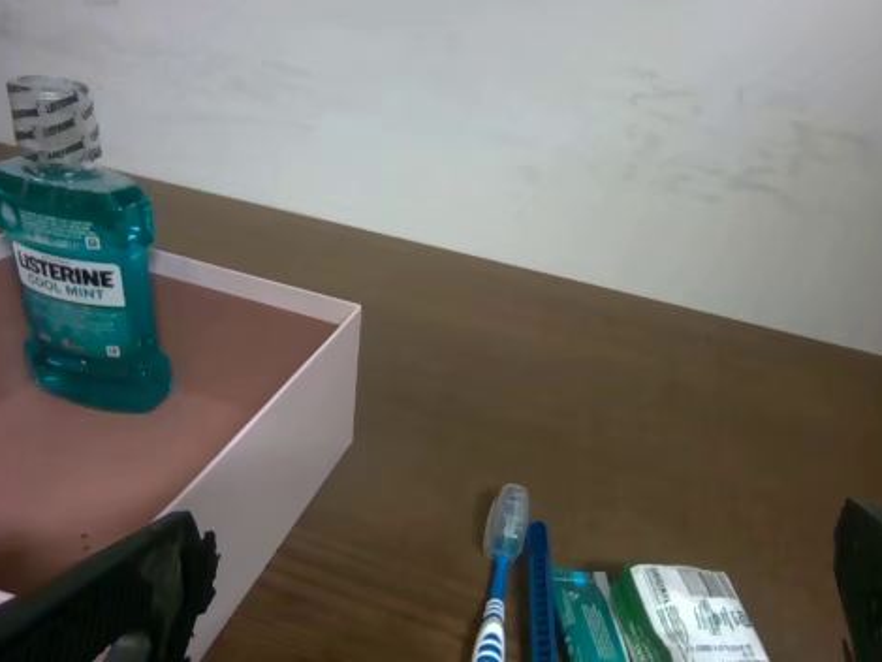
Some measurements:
By how much, and which way, is the teal mouthwash bottle at 70,207 off to the side of the gripper, in inches?
=> 7.9 inches to the left
sideways move needed to align with the blue toothbrush at 508,512, in inches?
=> 0.2 inches to the right
How far is it, along the gripper's heading, from the fingertips to the blue toothbrush at 508,512, in inches?
=> 6.7 inches
If we only count the gripper's forward direction, how far is the teal mouthwash bottle at 70,207 from the fingertips, in inches?
=> 8.2 inches
